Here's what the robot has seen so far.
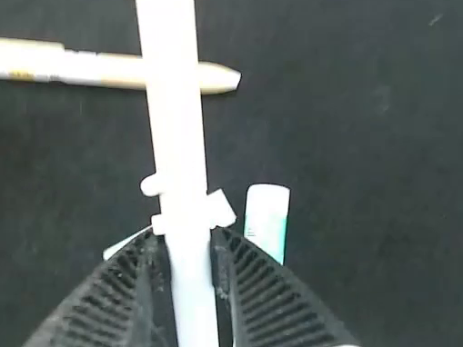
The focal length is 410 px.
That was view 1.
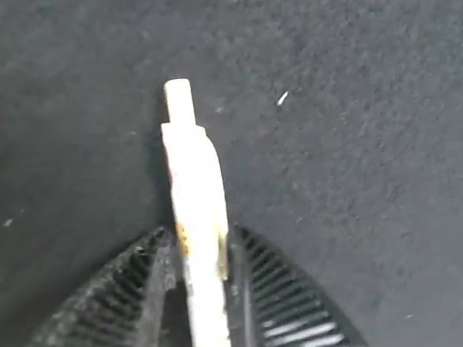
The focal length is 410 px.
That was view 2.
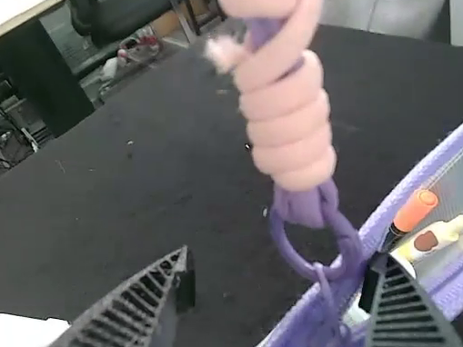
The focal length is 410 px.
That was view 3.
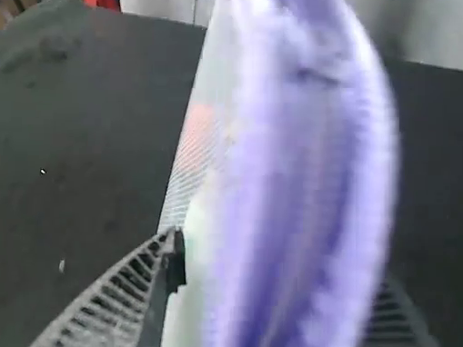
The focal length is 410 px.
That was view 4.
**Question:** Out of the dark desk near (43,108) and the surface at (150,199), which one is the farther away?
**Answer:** The dark desk near (43,108).

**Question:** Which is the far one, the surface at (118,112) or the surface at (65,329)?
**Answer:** The surface at (118,112).

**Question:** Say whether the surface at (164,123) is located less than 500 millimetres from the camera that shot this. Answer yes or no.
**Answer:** Yes.

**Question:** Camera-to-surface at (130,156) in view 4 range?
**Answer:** Roughly 354 millimetres.

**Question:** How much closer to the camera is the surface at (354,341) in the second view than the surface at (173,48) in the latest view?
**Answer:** 381 millimetres.

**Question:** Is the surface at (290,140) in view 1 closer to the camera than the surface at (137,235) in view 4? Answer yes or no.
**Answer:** Yes.

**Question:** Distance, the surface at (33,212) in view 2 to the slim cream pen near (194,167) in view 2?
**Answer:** Roughly 48 millimetres.

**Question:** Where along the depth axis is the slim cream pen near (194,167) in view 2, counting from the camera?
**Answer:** Roughly 125 millimetres.

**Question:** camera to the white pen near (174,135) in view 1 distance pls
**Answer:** Roughly 116 millimetres.

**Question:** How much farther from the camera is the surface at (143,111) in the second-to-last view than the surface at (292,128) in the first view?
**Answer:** 327 millimetres.

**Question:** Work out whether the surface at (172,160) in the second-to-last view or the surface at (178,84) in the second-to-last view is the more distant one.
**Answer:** The surface at (178,84) in the second-to-last view.

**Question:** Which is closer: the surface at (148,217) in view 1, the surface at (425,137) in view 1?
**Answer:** The surface at (148,217) in view 1.

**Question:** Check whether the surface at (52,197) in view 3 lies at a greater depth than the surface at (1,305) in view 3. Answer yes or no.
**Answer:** Yes.

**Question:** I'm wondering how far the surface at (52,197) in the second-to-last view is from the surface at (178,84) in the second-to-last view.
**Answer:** Roughly 219 millimetres.

